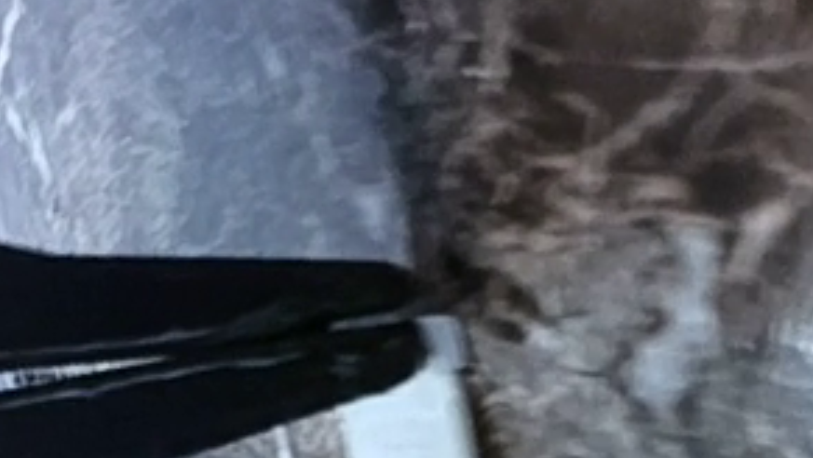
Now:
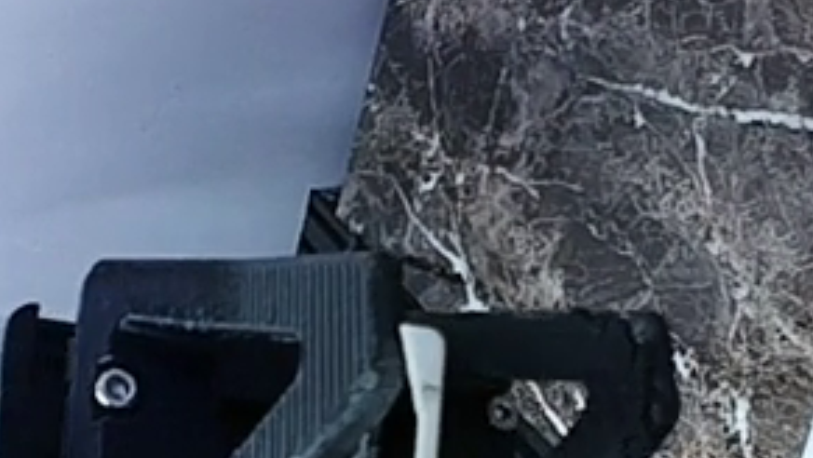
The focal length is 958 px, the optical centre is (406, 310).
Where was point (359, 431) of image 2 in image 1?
moved
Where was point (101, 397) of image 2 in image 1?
moved
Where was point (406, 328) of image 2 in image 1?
moved
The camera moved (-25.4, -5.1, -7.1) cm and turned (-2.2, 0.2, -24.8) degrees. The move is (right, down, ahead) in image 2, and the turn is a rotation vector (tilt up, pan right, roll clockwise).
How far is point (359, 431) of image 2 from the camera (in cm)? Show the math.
Same point in image 1: it moved, so can't triangulate
Estimated depth ≈ 10.4 cm
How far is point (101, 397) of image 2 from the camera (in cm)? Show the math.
Same point in image 1: it moved, so can't triangulate
Estimated depth ≈ 14.2 cm
